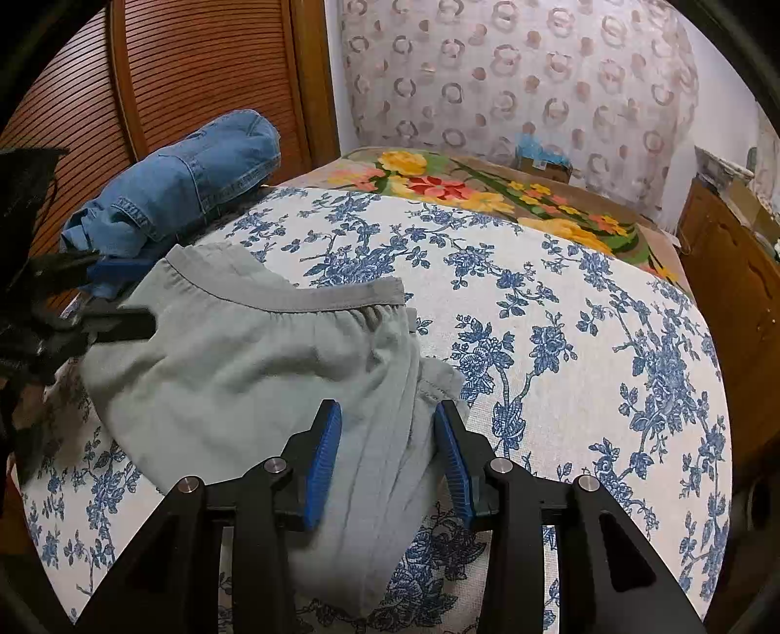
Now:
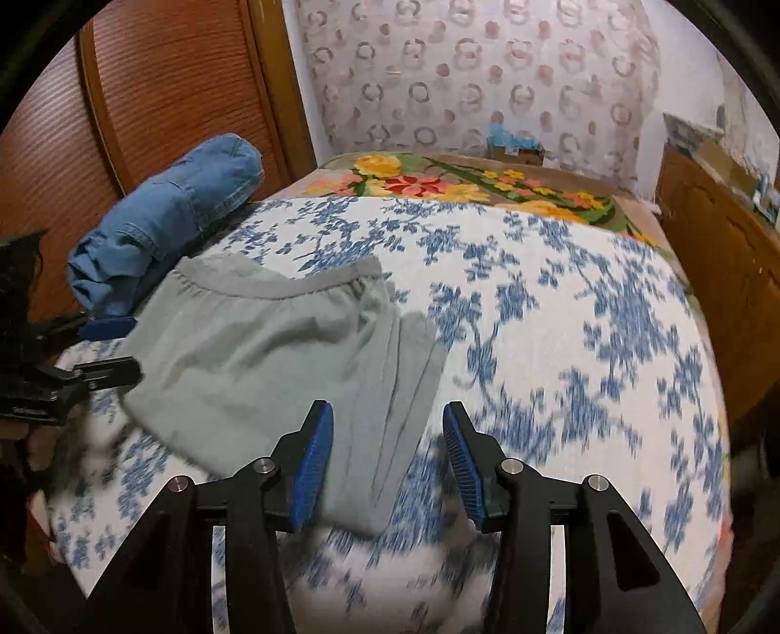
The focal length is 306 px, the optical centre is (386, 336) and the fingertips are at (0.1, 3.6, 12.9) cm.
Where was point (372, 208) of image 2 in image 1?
[396, 210]
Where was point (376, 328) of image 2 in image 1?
[389, 370]
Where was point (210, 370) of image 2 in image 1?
[191, 388]
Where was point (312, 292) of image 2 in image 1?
[317, 312]
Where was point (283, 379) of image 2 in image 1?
[274, 414]
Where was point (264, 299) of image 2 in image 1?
[260, 310]
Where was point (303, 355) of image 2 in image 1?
[299, 391]
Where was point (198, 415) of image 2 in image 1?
[173, 441]
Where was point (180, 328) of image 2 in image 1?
[163, 328]
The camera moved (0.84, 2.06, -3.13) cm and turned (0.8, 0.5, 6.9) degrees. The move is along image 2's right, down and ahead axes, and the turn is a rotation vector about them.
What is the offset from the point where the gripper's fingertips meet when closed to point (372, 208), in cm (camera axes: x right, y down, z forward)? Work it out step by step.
In image 1: (396, 210)
Lens distortion: small
Without the rotation = (396, 210) rotated by (-0.8, -0.5, -6.9) degrees = (378, 215)
Disparity in y = 215 - 208 = 7 px, too small to triangulate
Depth ~ 28.2 cm
Right of the camera ~ -1.3 cm
Down from the camera ~ -12.6 cm
From the fingertips = (right, down, depth) - fingertips = (-1.3, -12.6, 28.2) - (0.1, 3.6, 12.9) = (-1.4, -16.2, 15.3) cm
Is that point where the fingertips would close? no
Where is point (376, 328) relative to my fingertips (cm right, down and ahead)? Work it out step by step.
In image 1: (389, 370)
Lens distortion: small
Without the rotation = (389, 370) rotated by (-0.8, -0.5, -6.9) degrees = (391, 374)
Disparity in y = 374 - 328 = 46 px
Pixels from centre = 374 - 336 = 38 px
Depth = (focal length * move down - pixels from centre * move ahead) / disparity = (306 * 2.06 - 38 * (-3.13)) / 46 = (630.36 - (-118.94)) / 46 = 749.3 / 46 = 16.3 cm
Right of the camera = (x - centre x) * depth / focal length = (376 - 386) * 16.3 / 306 = -0.5 cm
Down from the camera = (y - centre y) * depth / focal length = (328 - 336) * 16.3 / 306 = -0.4 cm
From the fingertips = (right, down, depth) - fingertips = (-0.5, -0.4, 16.3) - (0.1, 3.6, 12.9) = (-0.6, -4.0, 3.4) cm
Is that point where the fingertips would close? no
